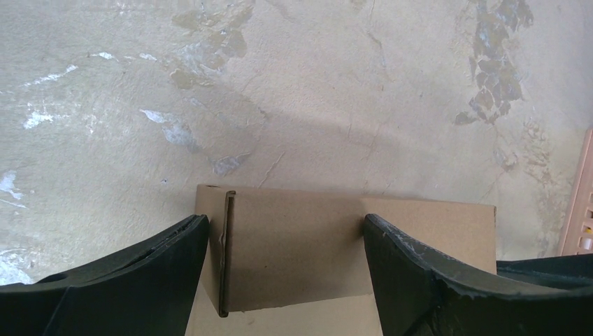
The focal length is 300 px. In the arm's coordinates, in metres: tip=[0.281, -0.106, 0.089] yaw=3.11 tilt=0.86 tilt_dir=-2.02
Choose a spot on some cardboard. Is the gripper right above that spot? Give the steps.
Cardboard: at (287, 258)
Where the gripper would land: (285, 221)
Error right in the picture ≈ -0.006 m
Error up in the picture ≈ -0.013 m
Picture right, in the arm's axes = (cos(yaw), sin(yaw)) = (cos(3.11), sin(3.11)) = (-1.000, 0.032)
Picture up, in the arm's axes = (-sin(yaw), cos(yaw)) = (-0.032, -1.000)
Move = error right × picture right + error up × picture up = -0.006 × (-1.000, 0.032) + (-0.013) × (-0.032, -1.000) = (0.006, 0.013) m
Target = tip + move = (0.281, -0.106) + (0.006, 0.013) = (0.287, -0.093) m
Distance to move = √(0.006² + 0.013²) = 0.014 m
Lined up (within 0.02 m)? 0.014 < 0.02, so yes
